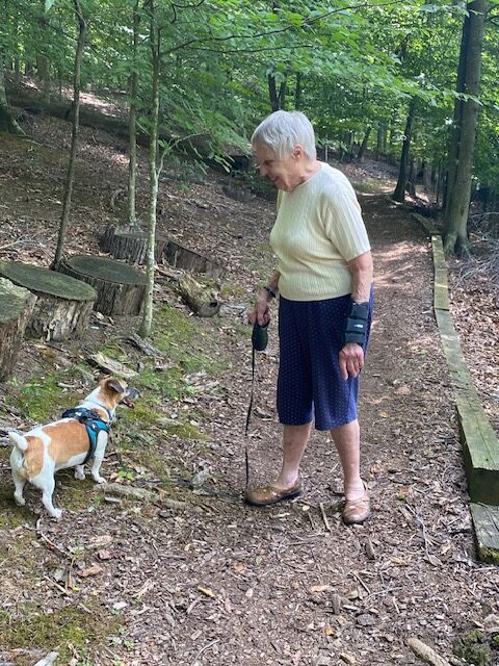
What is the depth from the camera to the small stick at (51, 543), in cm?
264.8
